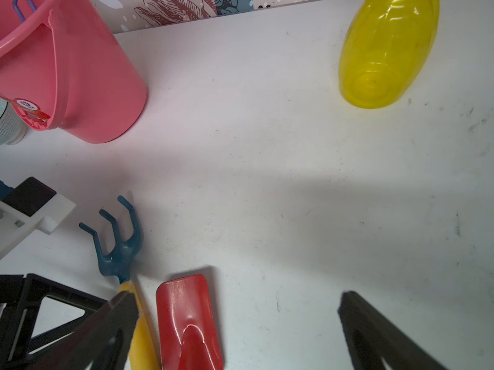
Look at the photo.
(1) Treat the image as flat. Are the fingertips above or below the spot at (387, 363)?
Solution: above
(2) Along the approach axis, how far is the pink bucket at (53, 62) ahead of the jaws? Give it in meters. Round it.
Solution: approx. 0.22 meters
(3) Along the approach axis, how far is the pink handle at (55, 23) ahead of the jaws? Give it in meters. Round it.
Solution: approx. 0.21 meters
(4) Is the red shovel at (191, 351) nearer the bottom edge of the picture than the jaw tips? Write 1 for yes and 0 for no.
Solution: 1
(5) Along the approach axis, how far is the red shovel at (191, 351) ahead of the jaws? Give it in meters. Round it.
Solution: approx. 0.06 meters
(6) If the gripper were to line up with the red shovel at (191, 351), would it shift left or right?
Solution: left
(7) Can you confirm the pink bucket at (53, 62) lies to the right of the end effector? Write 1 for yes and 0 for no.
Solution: 0
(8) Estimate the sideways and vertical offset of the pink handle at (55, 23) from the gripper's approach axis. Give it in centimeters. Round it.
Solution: left: 20 centimeters and up: 13 centimeters
